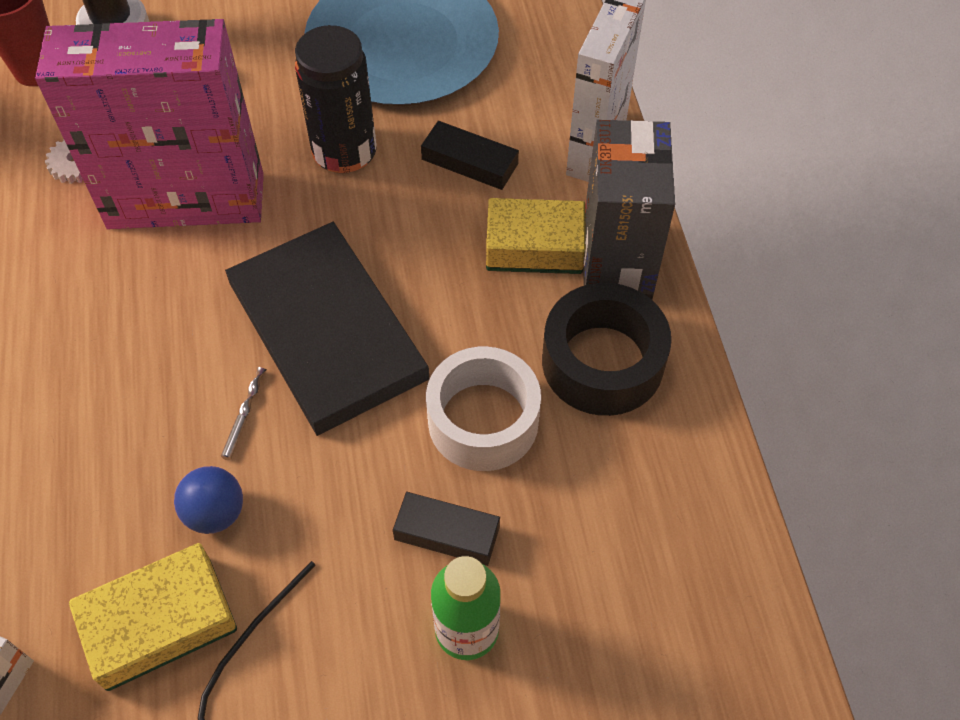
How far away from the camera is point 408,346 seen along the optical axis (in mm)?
1013

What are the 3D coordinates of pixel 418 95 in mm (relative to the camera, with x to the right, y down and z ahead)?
(-66, -285, 1188)

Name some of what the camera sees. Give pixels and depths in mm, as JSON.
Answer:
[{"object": "plate", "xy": [416, 43], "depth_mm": 1242}]

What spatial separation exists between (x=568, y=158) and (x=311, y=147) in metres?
0.265

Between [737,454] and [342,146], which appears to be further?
[342,146]

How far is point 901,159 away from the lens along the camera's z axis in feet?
7.051

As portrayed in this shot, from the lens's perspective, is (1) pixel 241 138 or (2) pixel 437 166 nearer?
(1) pixel 241 138

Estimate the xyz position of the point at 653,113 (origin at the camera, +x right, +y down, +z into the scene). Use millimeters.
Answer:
(348, -495, 2211)

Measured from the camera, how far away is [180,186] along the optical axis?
106.3 cm

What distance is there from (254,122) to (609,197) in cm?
44.6

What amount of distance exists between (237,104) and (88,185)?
6.68 inches

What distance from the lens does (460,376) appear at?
995 mm

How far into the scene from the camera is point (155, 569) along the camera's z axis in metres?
0.893

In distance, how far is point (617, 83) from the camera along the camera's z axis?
1.051 m

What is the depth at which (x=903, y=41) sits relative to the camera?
7.593 ft

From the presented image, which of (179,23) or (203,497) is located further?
(179,23)

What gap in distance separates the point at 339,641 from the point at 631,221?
1.422 ft

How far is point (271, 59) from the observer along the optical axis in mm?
1235
